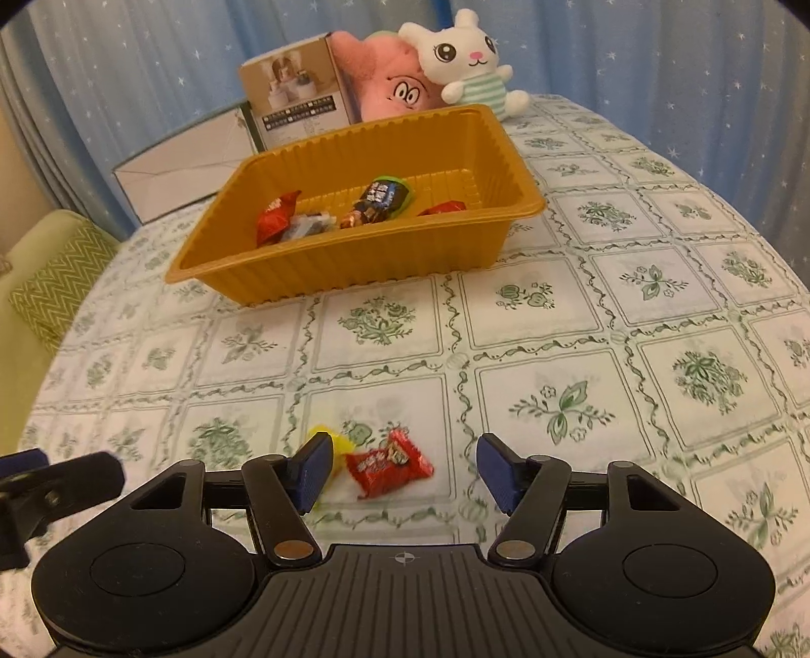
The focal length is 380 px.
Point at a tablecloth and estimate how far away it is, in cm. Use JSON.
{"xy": [658, 283], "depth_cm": 21.7}
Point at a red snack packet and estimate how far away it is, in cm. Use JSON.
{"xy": [388, 463], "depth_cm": 16.4}
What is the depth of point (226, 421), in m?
0.220
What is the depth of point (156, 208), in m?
0.501
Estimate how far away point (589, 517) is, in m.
0.135
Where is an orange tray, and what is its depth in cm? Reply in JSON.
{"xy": [324, 268], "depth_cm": 25.0}
